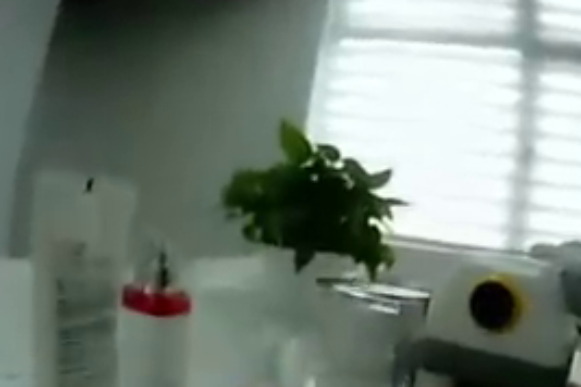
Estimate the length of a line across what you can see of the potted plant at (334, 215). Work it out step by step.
Physical size ≈ 34.0 cm
Edge pixels: (240, 170), (386, 241)
Size in the image = √((386 − 240)² + (241 − 170)²) = 162 px
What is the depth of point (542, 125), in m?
2.204
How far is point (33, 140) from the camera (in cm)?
320.4
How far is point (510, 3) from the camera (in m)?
2.299
